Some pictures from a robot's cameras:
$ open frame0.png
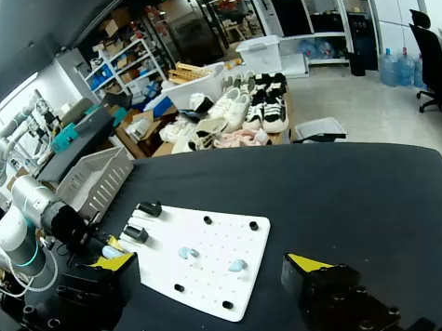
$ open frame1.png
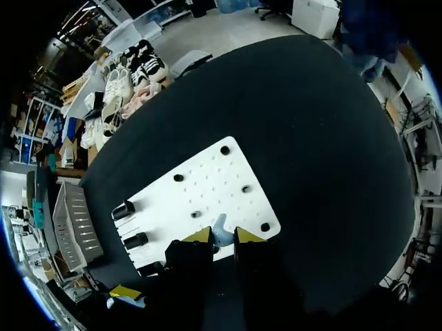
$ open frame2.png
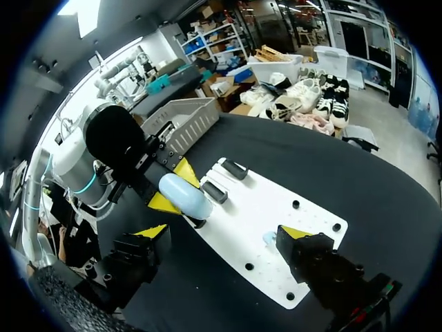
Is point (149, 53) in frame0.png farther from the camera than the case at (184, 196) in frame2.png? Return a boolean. True
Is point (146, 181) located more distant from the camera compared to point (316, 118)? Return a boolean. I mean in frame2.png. False
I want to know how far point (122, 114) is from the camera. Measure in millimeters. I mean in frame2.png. 131 millimeters.
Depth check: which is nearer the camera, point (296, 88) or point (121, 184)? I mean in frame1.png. Point (296, 88).
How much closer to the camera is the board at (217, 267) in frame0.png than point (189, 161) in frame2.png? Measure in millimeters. 148 millimeters.
